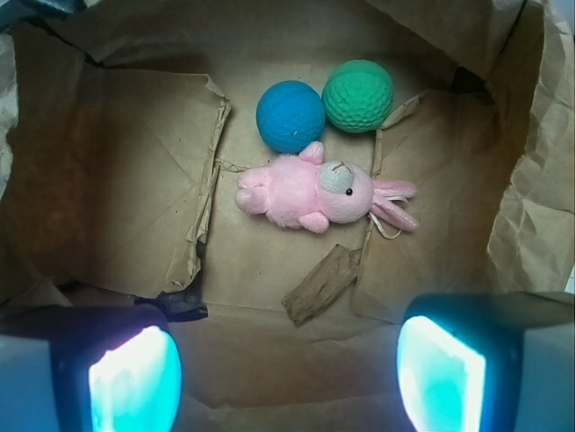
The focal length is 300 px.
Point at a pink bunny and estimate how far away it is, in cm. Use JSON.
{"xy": [315, 193], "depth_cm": 16.5}
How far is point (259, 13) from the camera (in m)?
0.168
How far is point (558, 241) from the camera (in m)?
0.089
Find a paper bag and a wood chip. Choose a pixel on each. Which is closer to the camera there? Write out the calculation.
Paper bag: at (530, 162), depth: about 8.9 cm
Wood chip: at (322, 284), depth: about 18.6 cm
Comparison: 8.9 < 18.6
Answer: paper bag
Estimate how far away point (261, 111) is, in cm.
16.1
